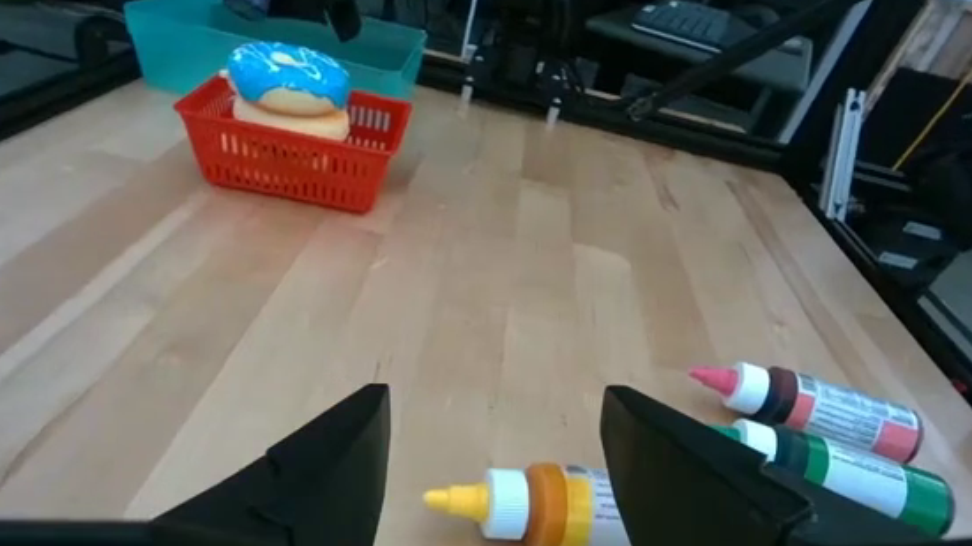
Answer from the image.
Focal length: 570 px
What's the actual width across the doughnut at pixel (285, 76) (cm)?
8 centimeters
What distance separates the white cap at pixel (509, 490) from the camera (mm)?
231 millimeters
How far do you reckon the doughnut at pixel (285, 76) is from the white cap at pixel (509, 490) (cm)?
30 centimeters
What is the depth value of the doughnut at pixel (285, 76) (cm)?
38 centimeters
